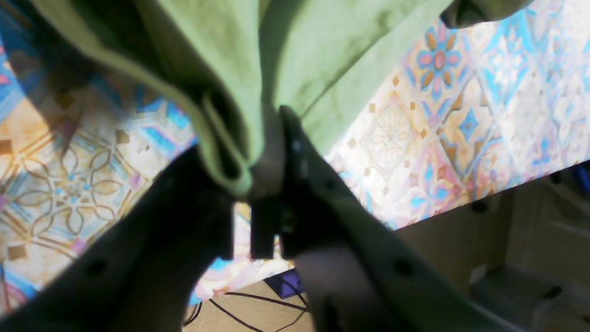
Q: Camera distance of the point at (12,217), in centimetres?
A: 15.9 cm
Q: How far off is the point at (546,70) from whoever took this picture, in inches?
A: 18.3 in
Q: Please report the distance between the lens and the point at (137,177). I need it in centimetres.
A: 19.1 cm
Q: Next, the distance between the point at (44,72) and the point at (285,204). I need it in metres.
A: 0.138 m
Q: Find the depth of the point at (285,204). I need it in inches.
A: 4.0 in
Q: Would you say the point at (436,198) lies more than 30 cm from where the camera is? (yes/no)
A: Yes
